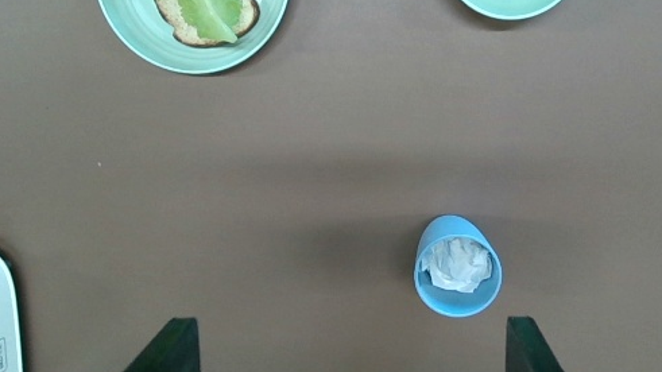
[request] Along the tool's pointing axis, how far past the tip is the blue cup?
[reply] 0.32 m
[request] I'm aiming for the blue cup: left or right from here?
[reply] Right
